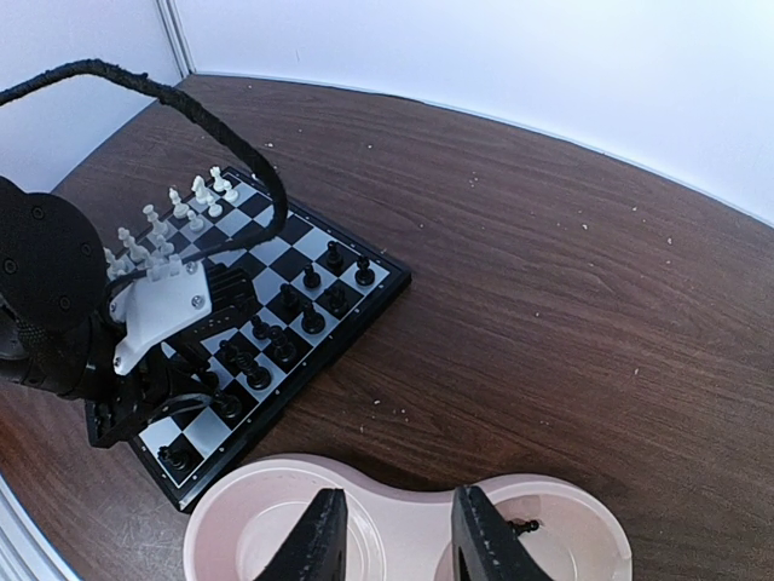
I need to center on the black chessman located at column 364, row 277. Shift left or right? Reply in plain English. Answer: From the hand's current position, the black chessman located at column 364, row 277 is to the left.
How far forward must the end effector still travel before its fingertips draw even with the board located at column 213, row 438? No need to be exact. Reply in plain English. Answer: Depth-wise, along the approach, the board located at column 213, row 438 lies in front of the fingers by 6 in.
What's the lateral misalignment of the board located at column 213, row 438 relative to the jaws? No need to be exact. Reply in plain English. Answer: The lateral shift required before the jaws line up with the board located at column 213, row 438 is 6 in left.
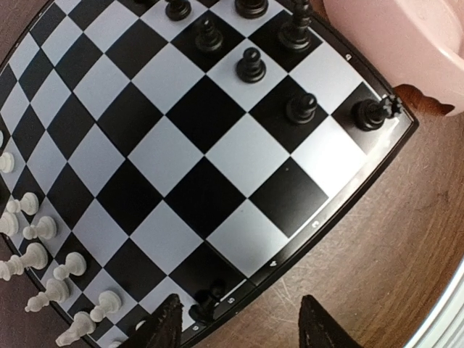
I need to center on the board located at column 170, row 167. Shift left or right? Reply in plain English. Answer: From the hand's current position, the board located at column 170, row 167 is to the left.
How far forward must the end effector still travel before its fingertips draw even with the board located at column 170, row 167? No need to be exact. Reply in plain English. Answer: Depth-wise, along the approach, the board located at column 170, row 167 lies in front of the fingers by 2 in.
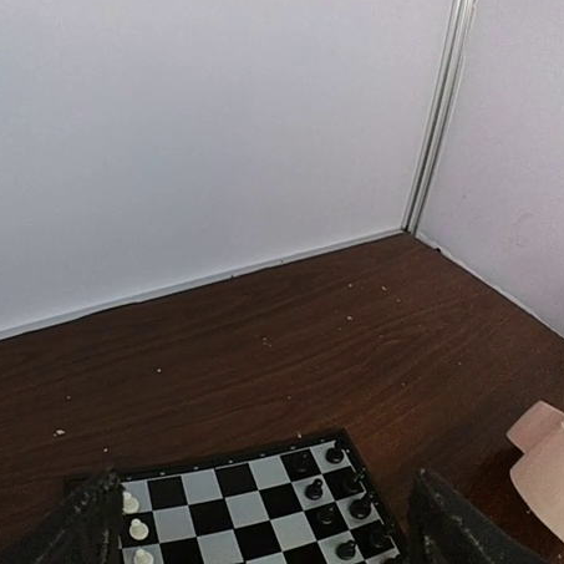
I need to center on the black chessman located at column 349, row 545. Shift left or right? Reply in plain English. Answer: From the hand's current position, the black chessman located at column 349, row 545 is to the right.
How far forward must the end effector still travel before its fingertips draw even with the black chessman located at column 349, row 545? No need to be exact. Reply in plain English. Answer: Depth-wise, along the approach, the black chessman located at column 349, row 545 lies in front of the fingers by 5 in.
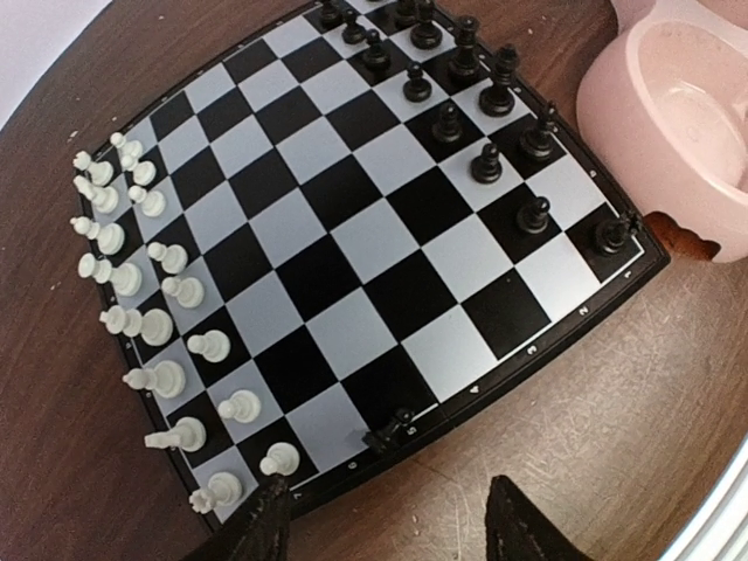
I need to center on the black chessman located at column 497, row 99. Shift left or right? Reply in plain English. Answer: From the hand's current position, the black chessman located at column 497, row 99 is to the right.
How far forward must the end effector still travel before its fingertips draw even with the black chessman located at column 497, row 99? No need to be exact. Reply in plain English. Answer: Depth-wise, along the approach, the black chessman located at column 497, row 99 lies in front of the fingers by 6 in.
